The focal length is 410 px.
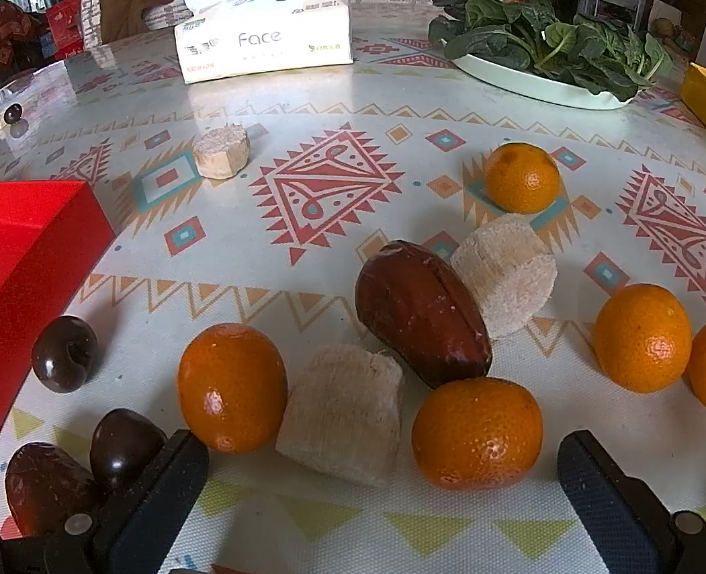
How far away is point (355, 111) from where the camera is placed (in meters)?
0.233

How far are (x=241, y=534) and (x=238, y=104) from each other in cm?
25.3

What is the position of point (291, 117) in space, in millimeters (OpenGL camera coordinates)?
(-38, 102, -233)

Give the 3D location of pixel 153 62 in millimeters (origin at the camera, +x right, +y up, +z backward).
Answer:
(-221, 247, -366)

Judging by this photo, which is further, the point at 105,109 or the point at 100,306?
the point at 105,109

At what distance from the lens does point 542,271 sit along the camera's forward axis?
0.375 feet

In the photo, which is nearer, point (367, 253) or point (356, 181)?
point (367, 253)

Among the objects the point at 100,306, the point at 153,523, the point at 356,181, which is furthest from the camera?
the point at 356,181

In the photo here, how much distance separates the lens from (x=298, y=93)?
258 millimetres

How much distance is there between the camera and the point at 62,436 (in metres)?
0.113

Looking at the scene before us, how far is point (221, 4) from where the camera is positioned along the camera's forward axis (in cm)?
25.9

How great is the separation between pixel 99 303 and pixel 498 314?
15.3 centimetres

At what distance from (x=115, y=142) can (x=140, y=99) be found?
0.251 feet

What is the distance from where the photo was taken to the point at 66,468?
87 millimetres

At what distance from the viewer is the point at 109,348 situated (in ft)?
0.444

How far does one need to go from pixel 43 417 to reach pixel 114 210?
11.4 centimetres

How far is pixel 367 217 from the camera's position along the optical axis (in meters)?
0.170

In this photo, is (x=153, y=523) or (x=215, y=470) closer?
(x=153, y=523)

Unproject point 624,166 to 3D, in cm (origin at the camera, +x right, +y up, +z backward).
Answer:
(15.5, 7.3, -19.5)

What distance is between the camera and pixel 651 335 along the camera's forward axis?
3.74 inches

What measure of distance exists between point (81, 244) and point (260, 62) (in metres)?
0.200

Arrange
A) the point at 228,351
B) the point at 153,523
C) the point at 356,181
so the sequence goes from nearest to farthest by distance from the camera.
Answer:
the point at 153,523, the point at 228,351, the point at 356,181
